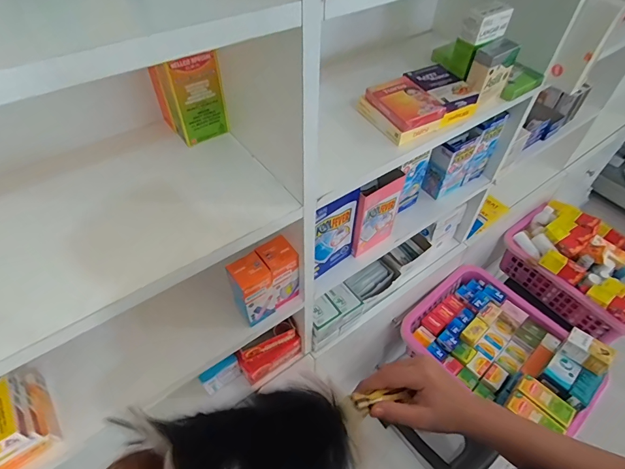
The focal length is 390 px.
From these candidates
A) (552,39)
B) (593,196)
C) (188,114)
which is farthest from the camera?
(593,196)

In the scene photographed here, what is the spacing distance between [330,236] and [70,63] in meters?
0.406

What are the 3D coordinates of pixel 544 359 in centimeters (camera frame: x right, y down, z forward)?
(54.7, 29.4, 88.0)

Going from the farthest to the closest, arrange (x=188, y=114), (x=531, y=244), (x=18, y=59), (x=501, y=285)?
(x=531, y=244) → (x=501, y=285) → (x=188, y=114) → (x=18, y=59)

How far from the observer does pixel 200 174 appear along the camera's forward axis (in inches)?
19.27

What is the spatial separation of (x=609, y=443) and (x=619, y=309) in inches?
62.84

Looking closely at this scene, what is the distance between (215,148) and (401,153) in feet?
0.832

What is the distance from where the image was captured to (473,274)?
1.017 m

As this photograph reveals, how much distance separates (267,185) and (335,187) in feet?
0.281

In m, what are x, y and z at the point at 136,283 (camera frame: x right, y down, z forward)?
(-0.173, 0.048, 0.391)

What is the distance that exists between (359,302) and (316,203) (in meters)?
0.369

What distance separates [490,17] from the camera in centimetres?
50.9

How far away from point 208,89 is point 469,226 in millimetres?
729

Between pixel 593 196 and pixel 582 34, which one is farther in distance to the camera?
pixel 593 196

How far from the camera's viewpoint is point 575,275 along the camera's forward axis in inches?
38.51

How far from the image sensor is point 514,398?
2.561ft

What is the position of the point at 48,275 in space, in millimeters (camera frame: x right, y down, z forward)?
(-276, 43, 421)

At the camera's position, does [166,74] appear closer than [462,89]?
Yes

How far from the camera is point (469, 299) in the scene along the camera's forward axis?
3.252 feet

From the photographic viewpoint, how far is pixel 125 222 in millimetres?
443

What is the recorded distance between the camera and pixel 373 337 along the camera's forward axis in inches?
43.69

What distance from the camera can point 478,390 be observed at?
33.55 inches

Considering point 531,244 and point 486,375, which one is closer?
point 486,375
